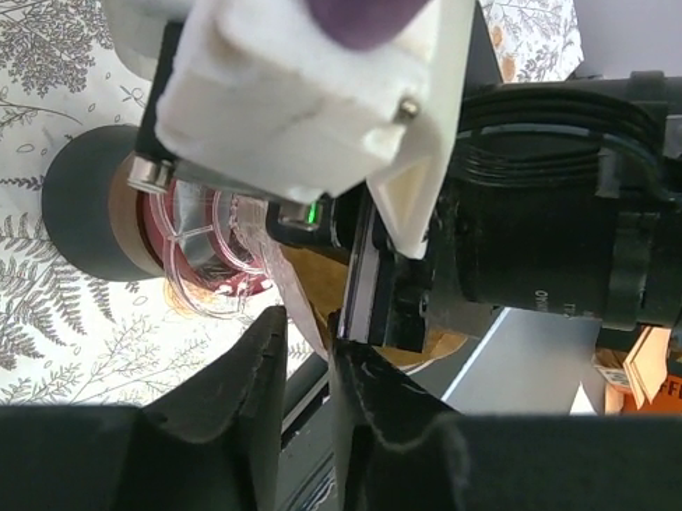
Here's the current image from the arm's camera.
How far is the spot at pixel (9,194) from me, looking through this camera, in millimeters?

about 275 mm

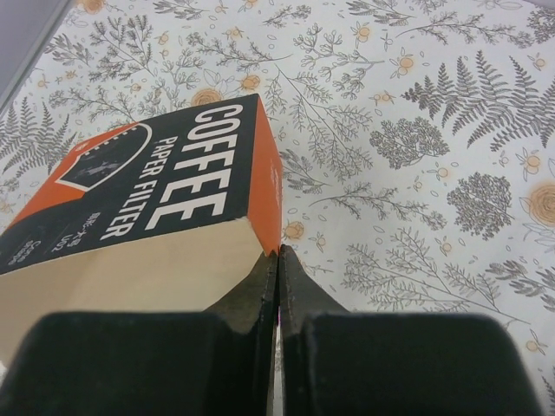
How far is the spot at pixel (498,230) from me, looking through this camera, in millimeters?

about 312 mm

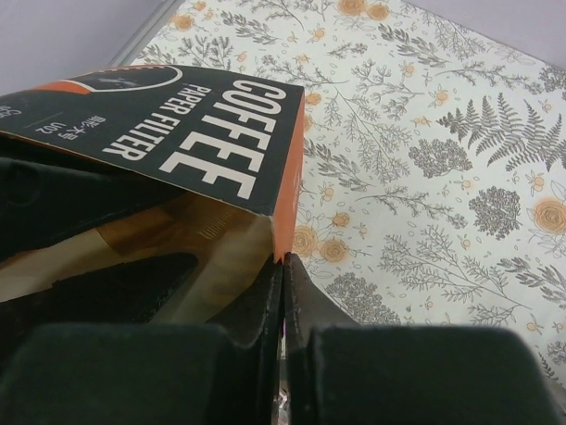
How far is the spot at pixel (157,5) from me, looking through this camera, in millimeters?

about 618 mm

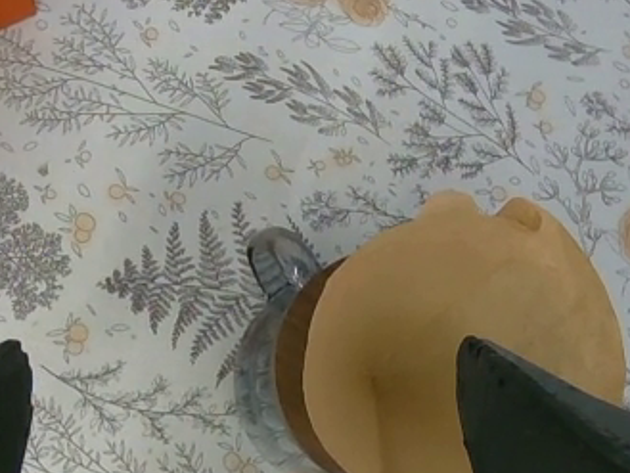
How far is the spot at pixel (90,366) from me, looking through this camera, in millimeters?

about 383 mm

